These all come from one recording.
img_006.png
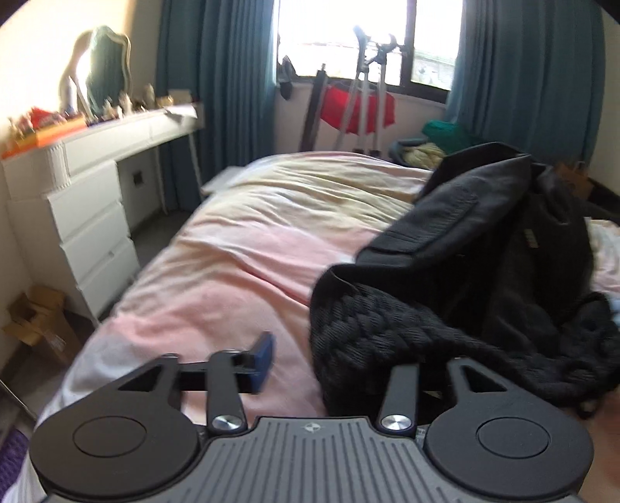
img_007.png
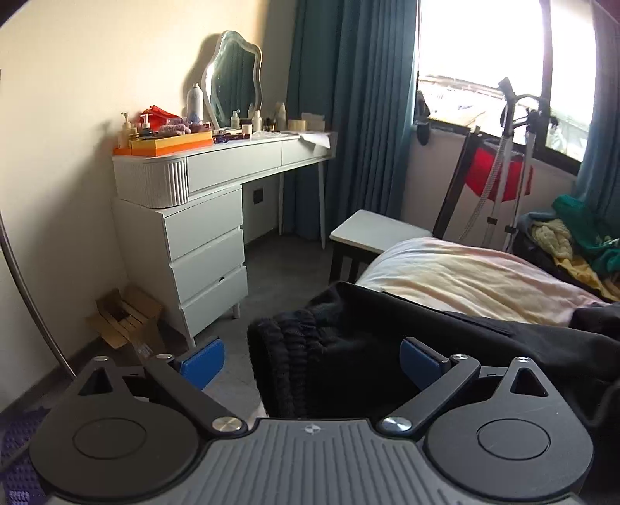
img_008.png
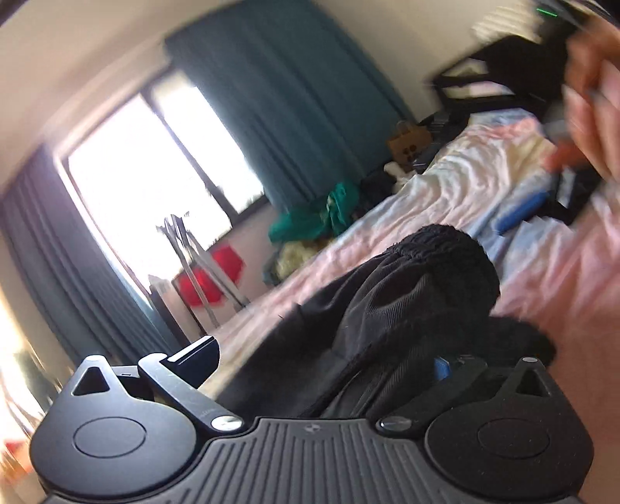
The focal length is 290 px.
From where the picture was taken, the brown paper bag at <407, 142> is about 1759 mm away.
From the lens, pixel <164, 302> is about 1083 mm away.
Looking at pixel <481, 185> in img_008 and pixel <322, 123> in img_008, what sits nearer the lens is pixel <481, 185> in img_008.
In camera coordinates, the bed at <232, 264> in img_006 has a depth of 276 mm.
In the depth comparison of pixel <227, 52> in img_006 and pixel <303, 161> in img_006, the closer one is pixel <303, 161> in img_006.
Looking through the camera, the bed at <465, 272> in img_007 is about 450 mm away.
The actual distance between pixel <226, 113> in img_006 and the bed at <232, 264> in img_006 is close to 1708 mm.
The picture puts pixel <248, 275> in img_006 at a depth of 261 mm.
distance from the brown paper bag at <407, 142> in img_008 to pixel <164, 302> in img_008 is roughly 1743 mm
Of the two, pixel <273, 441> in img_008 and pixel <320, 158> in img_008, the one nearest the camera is pixel <273, 441> in img_008.
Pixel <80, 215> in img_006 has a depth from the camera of 761 mm.
